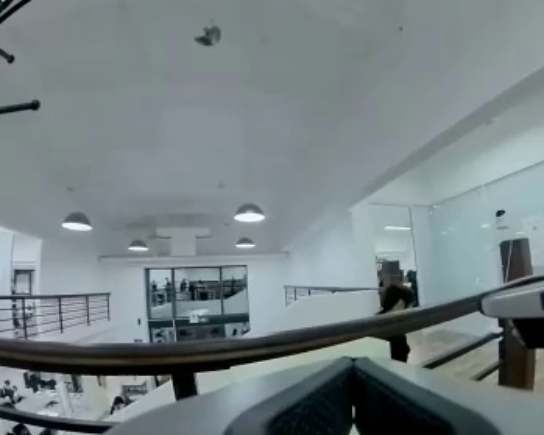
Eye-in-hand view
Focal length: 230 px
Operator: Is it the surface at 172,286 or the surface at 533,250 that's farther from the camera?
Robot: The surface at 172,286.
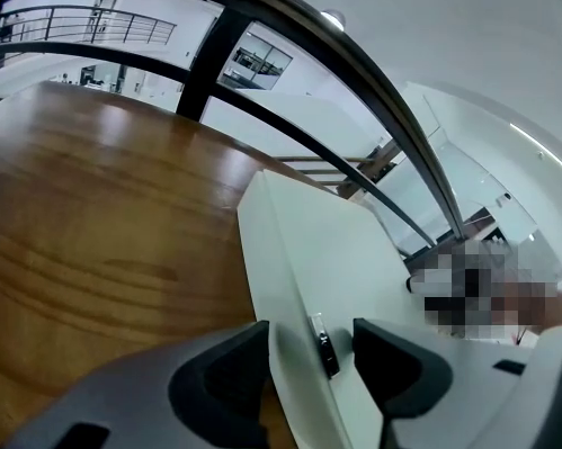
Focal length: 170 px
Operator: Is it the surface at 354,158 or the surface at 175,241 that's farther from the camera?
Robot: The surface at 354,158.
